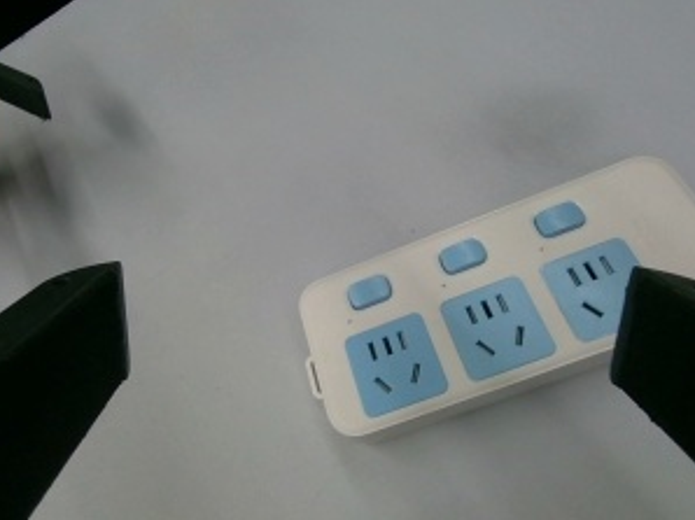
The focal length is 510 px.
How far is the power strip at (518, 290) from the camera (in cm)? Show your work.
Real size ≈ 7.0 cm
Edge pixels: (489, 215), (552, 378)
Size in pixels = √((552 - 489)² + (378 - 215)²) = 175 px
Depth = focal length · real size / size in pixels = 510 · 7.0 / 175 = 20.4 cm
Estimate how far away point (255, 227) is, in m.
0.29
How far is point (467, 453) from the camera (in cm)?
20.5
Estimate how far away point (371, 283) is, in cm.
21.8
